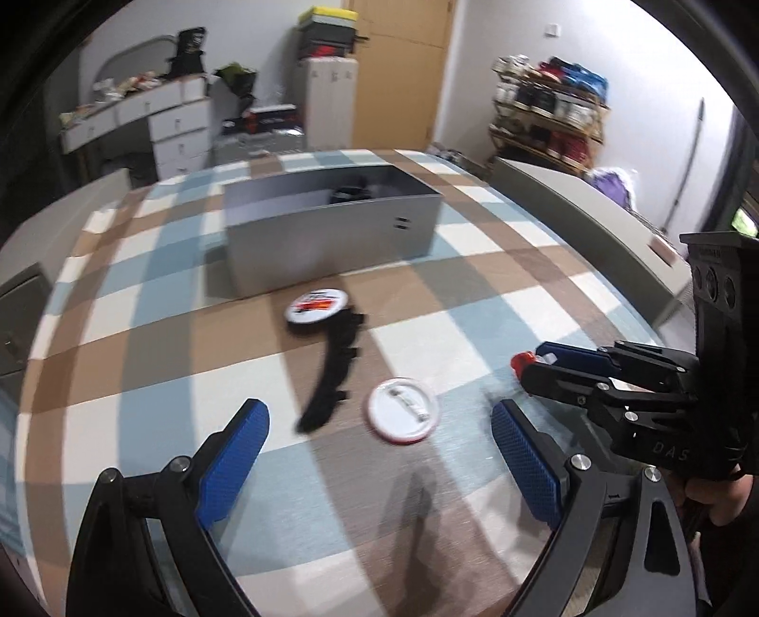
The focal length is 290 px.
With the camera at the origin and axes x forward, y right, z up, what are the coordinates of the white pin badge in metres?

0.159, 0.013, -0.052

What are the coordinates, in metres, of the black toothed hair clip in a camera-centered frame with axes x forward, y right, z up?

0.168, -0.027, -0.027

